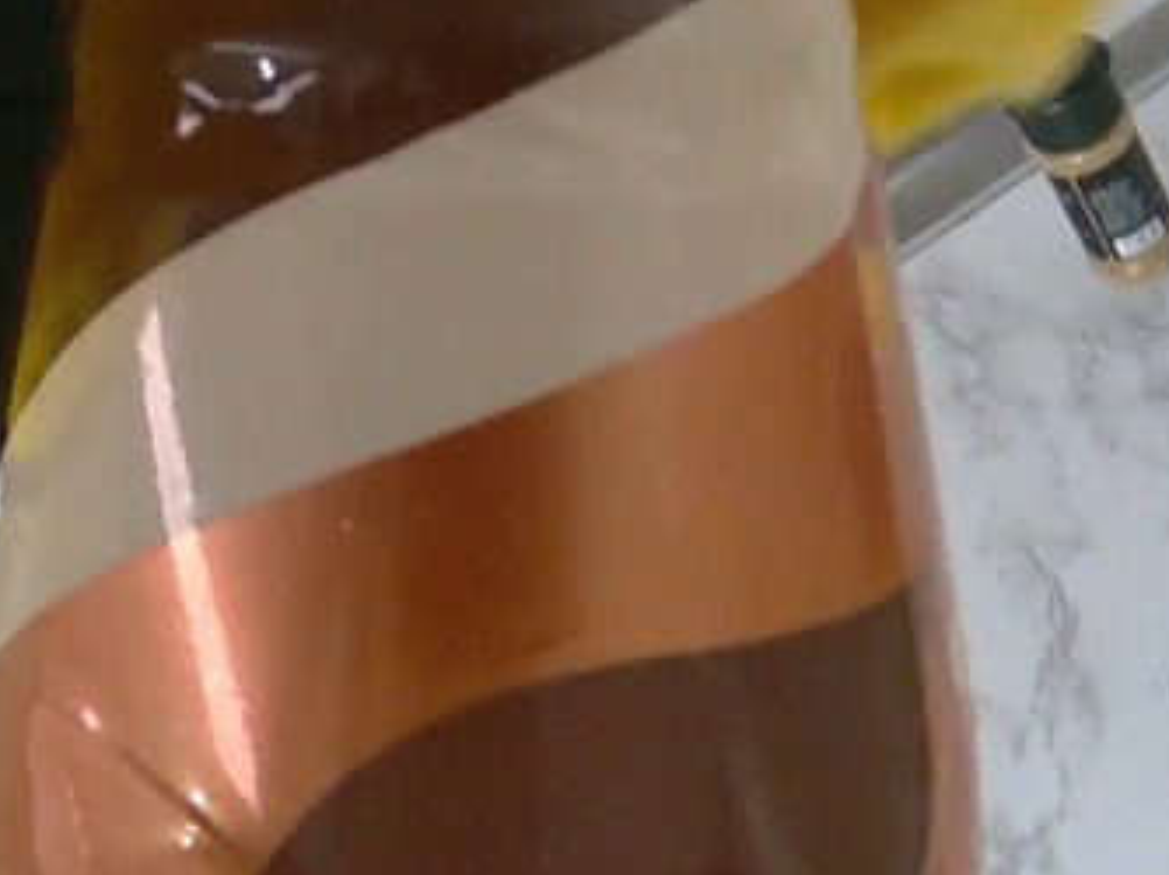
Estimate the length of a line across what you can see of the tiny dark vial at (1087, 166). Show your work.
True size ≈ 3.6 cm
Endpoints: (1053, 181), (1143, 144)
Size in pixels = √((1143 - 1053)² + (181 - 144)²) = 97 px
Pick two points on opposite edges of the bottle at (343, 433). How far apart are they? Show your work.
True size ≈ 4.4 cm
Endpoints: (12, 433), (922, 433)
Size in pixels = 922 - 12 = 910 px
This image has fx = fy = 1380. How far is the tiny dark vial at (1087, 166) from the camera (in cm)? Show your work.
Depth = focal length × true size / size in pixels = 1380 × 3.6 / 97 = 51.2 cm
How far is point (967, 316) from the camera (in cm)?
61.5
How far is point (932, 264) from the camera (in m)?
0.649
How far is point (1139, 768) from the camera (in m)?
0.439
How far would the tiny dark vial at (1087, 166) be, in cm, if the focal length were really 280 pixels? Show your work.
Depth = focal length × true size / size in pixels = 280 × 3.6 / 97 = 10.4 cm
